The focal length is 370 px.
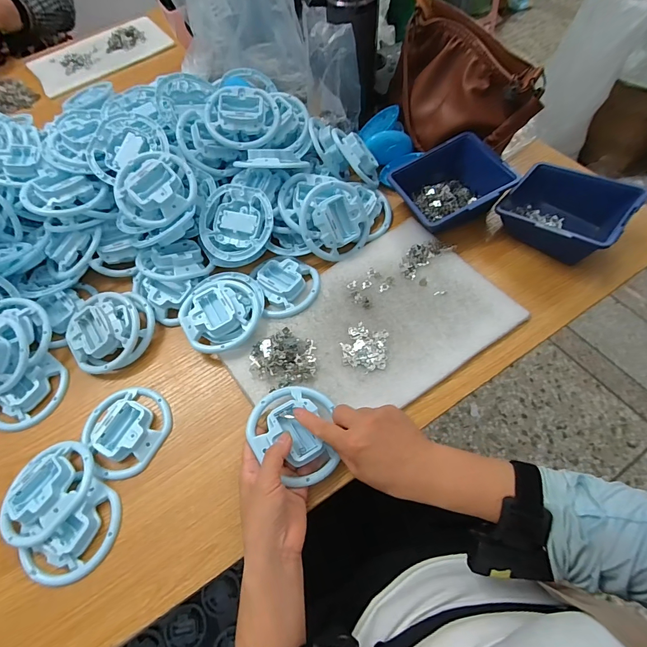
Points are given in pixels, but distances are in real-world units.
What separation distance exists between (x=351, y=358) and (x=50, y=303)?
42.3 cm

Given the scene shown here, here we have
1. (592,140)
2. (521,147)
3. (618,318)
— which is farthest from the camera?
(592,140)

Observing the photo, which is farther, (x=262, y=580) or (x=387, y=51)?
(x=387, y=51)

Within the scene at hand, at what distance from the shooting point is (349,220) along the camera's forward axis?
500 mm

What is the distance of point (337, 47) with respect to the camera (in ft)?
1.680

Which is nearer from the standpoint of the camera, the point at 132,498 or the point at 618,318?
the point at 132,498

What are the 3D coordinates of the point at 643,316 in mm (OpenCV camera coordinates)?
(986, -19, 1147)

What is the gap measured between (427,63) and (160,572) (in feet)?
2.343

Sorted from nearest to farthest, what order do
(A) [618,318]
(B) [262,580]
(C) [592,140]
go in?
(B) [262,580]
(A) [618,318]
(C) [592,140]

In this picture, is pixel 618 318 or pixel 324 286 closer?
pixel 324 286

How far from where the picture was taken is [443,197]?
55.2 cm

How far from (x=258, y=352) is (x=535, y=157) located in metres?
0.533

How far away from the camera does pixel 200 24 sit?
0.584m

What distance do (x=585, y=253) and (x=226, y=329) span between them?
0.447m

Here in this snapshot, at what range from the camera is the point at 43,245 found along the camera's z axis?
50.6 centimetres

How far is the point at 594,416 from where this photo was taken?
1.039 m

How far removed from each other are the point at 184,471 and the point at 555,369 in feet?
3.663

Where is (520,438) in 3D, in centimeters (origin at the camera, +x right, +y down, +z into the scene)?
(55.8, 32.9, 104.1)

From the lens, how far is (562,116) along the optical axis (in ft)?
4.253

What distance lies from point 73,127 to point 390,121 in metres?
0.460

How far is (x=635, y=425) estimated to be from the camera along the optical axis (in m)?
1.013

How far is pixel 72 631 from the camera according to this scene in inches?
13.08

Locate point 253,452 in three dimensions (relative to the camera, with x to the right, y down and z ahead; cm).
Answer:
(-7.3, 13.3, 37.1)
